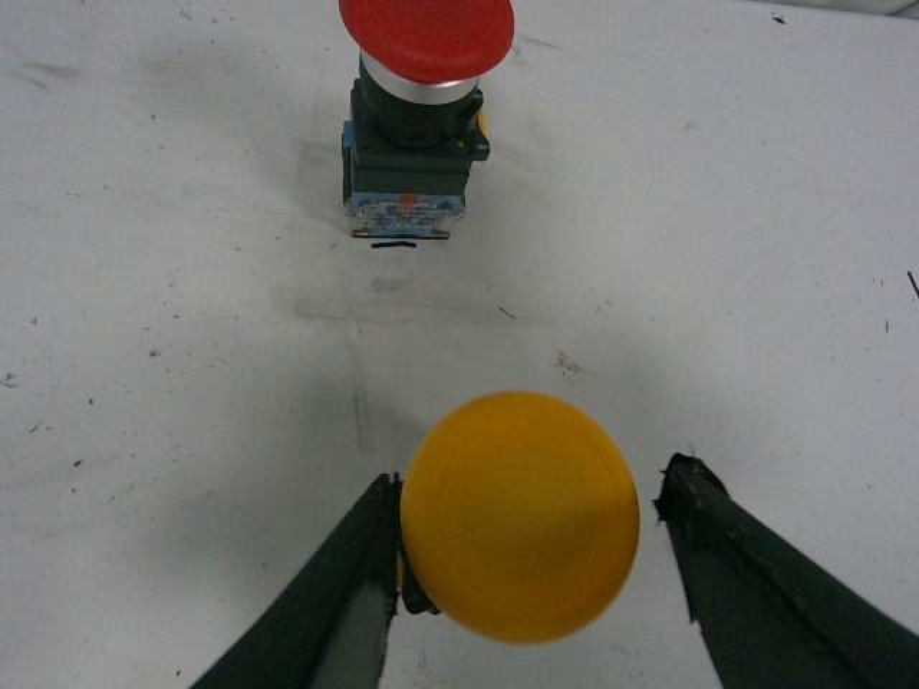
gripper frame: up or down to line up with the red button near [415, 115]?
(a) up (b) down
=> a
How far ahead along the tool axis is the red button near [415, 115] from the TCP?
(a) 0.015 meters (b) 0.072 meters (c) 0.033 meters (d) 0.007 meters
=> b
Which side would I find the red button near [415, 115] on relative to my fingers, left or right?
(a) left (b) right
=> a
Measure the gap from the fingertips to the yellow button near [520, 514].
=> 0.015 meters.
